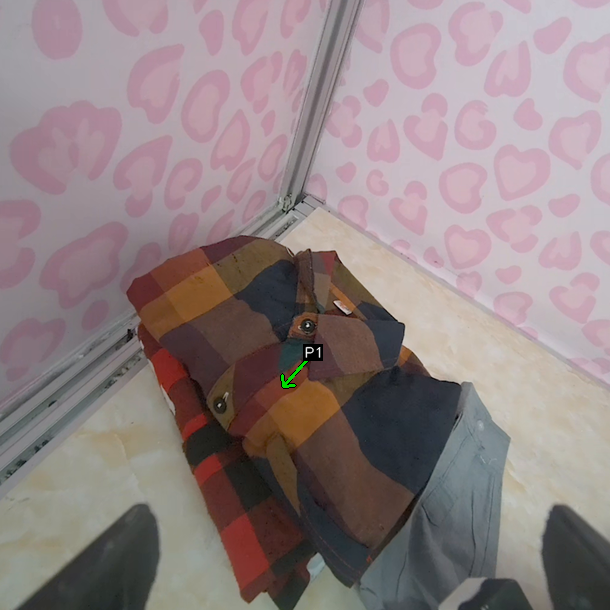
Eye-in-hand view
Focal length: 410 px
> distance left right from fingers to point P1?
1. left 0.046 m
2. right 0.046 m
1
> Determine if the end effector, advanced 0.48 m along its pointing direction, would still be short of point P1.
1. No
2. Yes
1
